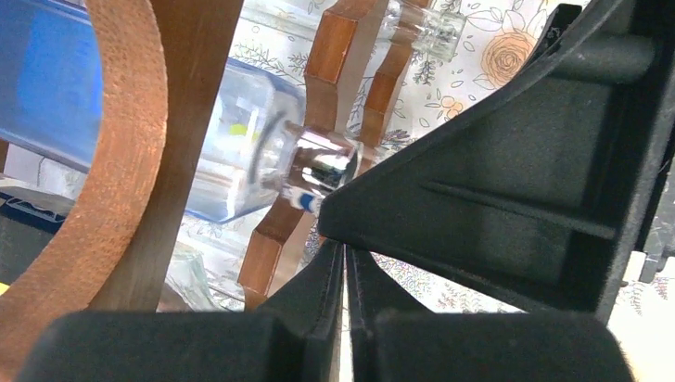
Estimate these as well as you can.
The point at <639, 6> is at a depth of 9 centimeters.
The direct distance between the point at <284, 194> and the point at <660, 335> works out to 28 centimeters.
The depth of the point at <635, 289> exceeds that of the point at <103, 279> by 19 centimeters.
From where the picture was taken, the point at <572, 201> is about 10 centimeters away.
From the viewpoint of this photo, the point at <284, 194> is 16 centimeters away.
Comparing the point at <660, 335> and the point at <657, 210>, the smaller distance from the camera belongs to the point at <657, 210>.
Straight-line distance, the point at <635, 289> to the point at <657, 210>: 22 centimeters.
